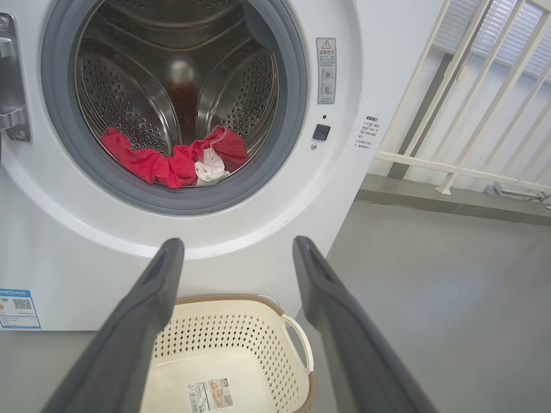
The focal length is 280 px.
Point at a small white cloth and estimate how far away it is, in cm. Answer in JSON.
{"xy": [210, 164], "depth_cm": 47.6}
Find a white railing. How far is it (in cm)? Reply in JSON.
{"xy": [544, 179], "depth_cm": 148.3}
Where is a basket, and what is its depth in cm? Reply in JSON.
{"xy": [228, 369], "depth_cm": 52.0}
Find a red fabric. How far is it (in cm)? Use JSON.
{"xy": [169, 170], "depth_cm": 45.8}
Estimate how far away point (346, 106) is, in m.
0.380
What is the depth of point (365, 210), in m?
1.224
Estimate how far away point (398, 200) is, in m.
1.322
